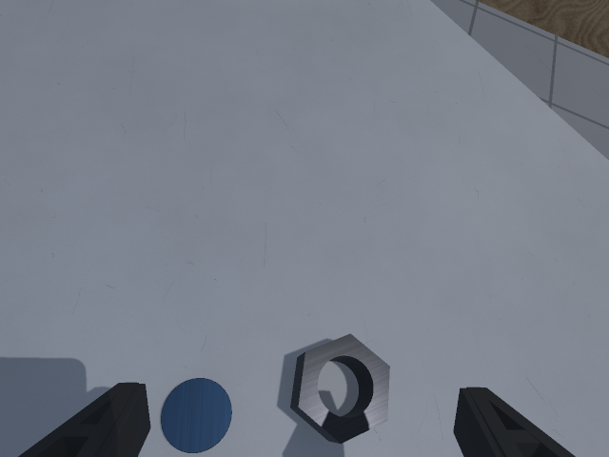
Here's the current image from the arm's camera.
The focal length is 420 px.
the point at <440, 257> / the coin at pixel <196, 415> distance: 12.5 centimeters
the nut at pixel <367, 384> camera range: 15.6 centimeters
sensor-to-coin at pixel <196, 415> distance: 14.9 centimeters
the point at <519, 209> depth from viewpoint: 21.8 centimeters
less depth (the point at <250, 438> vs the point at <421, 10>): The point at <250, 438>
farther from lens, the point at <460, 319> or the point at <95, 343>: The point at <460, 319>
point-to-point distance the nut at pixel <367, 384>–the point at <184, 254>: 8.9 centimeters
